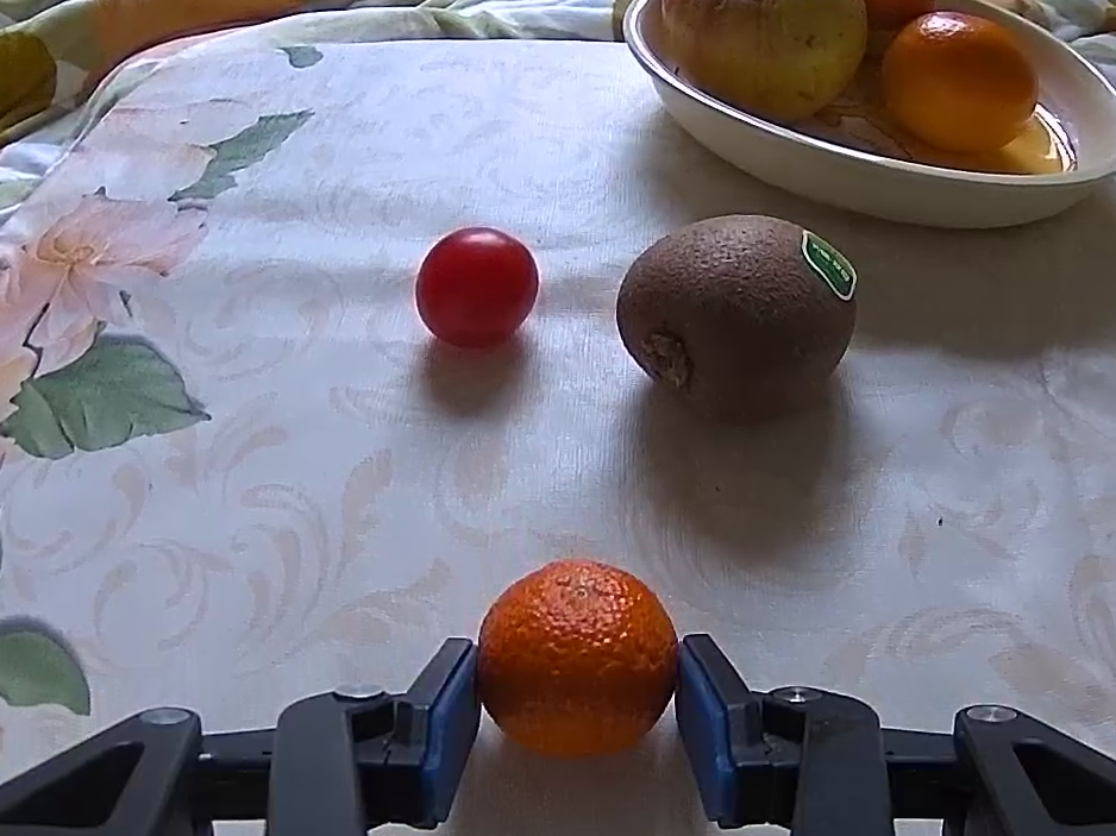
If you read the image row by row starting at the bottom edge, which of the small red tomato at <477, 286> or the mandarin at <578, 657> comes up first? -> The mandarin.
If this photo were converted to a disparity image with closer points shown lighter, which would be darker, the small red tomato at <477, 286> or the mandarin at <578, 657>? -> The small red tomato.
